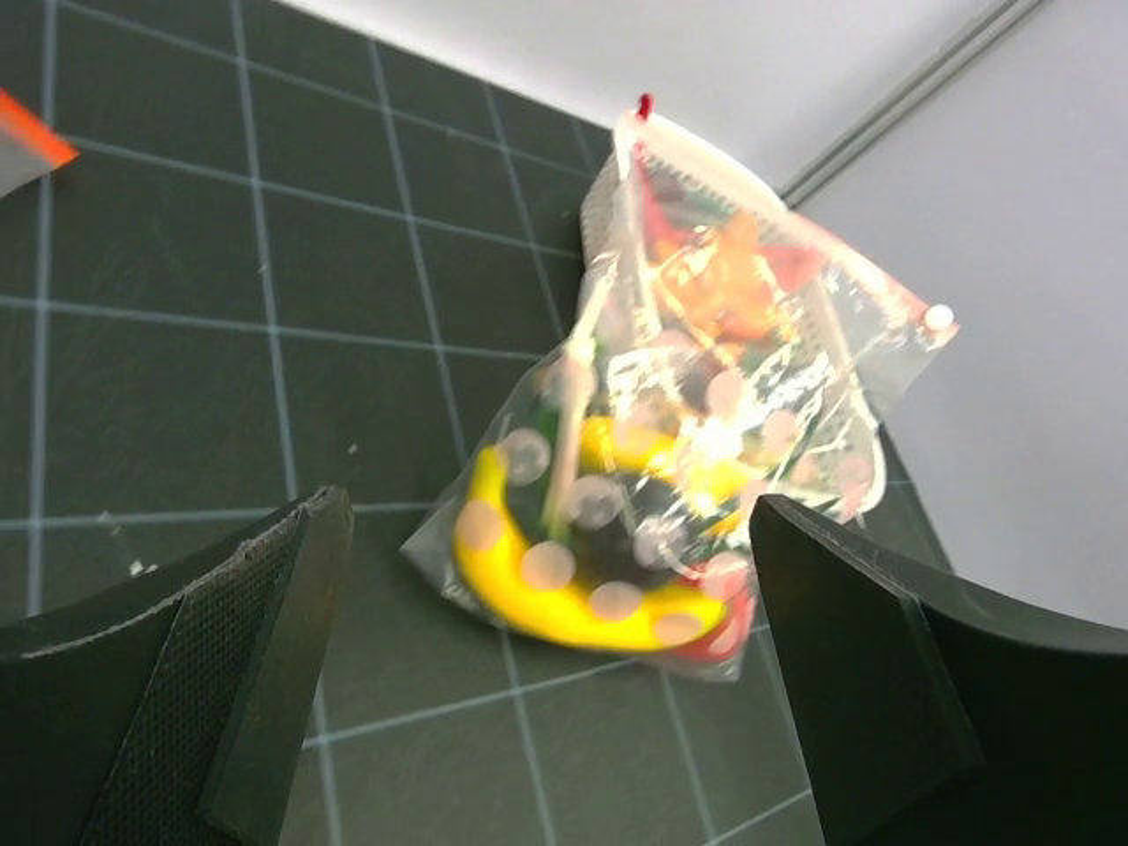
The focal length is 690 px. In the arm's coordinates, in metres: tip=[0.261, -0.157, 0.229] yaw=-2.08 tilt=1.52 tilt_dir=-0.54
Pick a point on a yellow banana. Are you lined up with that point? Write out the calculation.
Yellow banana: pixel (564, 600)
Where the gripper would land if lowered vertically: (273, 719)
Gap right in the picture ≈ 0.109 m
Gap up in the picture ≈ 0.059 m
Picture right, in the arm's axes = (cos(yaw), sin(yaw)) = (cos(-2.08), sin(-2.08)) = (-0.487, -0.873)
Picture up, in the arm's axes = (-sin(yaw), cos(yaw)) = (0.873, -0.487)
Move = gap right × picture right + gap up × picture up = 0.109 × (-0.487, -0.873) + 0.059 × (0.873, -0.487) = (-0.002, -0.124) m
Goal = tip + move = (0.261, -0.157) + (-0.002, -0.124) = (0.259, -0.281) m
Length of the move = √((-0.002)² + (-0.124)²) = 0.124 m
Lined up (within 0.02 m)? 0.124 ≥ 0.02, so no
